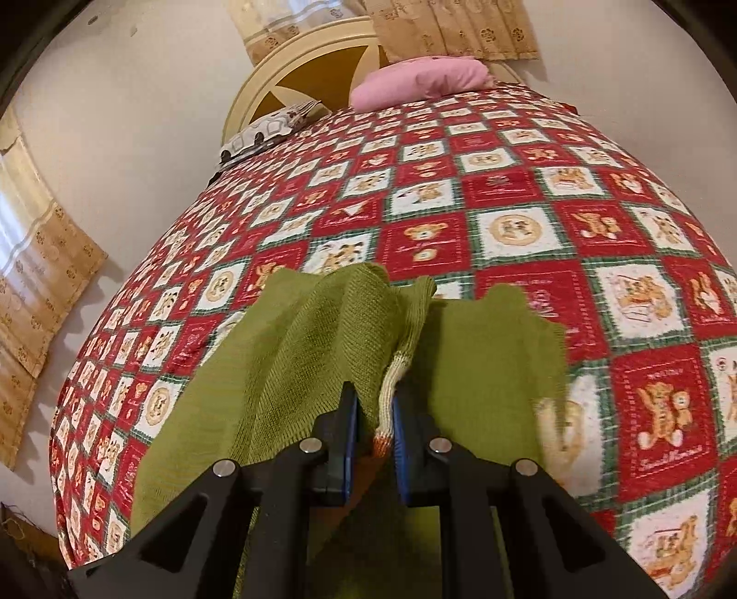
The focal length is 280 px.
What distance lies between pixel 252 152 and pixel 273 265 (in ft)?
3.98

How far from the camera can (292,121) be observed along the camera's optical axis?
1.07 metres

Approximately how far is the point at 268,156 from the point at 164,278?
70.1cm

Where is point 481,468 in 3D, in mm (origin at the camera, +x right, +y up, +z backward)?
(31, -42, -68)

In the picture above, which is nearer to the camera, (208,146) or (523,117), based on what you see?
(523,117)

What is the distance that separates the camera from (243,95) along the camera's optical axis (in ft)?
3.83

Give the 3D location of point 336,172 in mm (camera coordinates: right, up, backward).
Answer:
(-67, 281, -491)

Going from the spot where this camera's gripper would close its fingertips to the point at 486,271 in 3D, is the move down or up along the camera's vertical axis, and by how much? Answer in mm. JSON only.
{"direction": "up", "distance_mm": 75}

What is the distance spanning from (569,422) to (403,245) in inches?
8.50

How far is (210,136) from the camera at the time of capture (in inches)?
54.49

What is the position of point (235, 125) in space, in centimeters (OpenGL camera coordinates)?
(-85.8, 121.9, -133.4)

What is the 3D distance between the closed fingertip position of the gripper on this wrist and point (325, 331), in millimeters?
38

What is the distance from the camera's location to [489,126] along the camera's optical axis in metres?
0.43

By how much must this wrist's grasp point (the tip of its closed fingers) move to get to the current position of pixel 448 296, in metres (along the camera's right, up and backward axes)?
(0.059, 0.054, -0.086)

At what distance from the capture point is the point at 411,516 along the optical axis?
3.82 inches

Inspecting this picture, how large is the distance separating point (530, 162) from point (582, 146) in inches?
5.87

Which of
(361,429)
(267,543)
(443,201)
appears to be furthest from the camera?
(443,201)

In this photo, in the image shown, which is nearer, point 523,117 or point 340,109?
point 523,117

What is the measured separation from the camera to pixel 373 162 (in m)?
0.46

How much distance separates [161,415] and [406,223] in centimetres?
35.3

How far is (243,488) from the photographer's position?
0.06m

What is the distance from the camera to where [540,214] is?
0.765 feet

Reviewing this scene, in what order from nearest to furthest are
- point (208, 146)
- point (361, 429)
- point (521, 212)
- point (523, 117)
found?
point (361, 429), point (521, 212), point (523, 117), point (208, 146)

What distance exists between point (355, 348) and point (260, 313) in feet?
0.46

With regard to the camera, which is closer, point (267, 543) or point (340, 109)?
point (267, 543)

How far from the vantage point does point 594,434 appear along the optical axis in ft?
0.37

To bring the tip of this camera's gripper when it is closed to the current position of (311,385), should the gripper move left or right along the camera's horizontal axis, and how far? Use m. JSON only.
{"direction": "left", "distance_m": 0.028}
